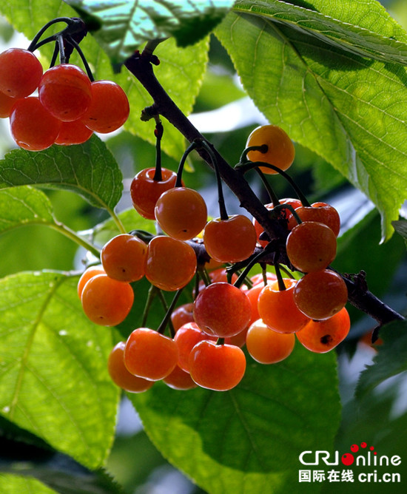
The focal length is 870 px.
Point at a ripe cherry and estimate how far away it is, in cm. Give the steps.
Location: (65, 92)
Edge pixels: (57, 65), (74, 119)
Size in pixels = sqrt((74 - 57)^2 + (119 - 65)^2) = 57 px
True size: about 1.7 cm
Distance from the camera = focal length * true size / size in pixels = 870 * 1.7 / 57 = 25.9 cm
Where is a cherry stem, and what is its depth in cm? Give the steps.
Location: (217, 181)
Edge pixels: (206, 140), (226, 219)
Size in pixels = sqrt((226 - 206)^2 + (219 - 140)^2) = 81 px
True size: about 2.4 cm
Distance from the camera = focal length * true size / size in pixels = 870 * 2.4 / 81 = 25.8 cm
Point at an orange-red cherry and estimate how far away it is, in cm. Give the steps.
Location: (217, 365)
Edge pixels: (189, 360), (244, 371)
Size in pixels = sqrt((244 - 189)^2 + (371 - 360)^2) = 56 px
True size: about 1.8 cm
Distance from the camera = focal length * true size / size in pixels = 870 * 1.8 / 56 = 28.0 cm
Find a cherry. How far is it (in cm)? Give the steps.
Location: (222, 310)
Edge pixels: (194, 301), (249, 319)
Size in pixels = sqrt((249 - 194)^2 + (319 - 301)^2) = 58 px
True size: about 1.7 cm
Distance from the camera = focal length * true size / size in pixels = 870 * 1.7 / 58 = 25.5 cm
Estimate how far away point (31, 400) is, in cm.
38.6
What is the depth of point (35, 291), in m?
0.387
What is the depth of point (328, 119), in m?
0.331
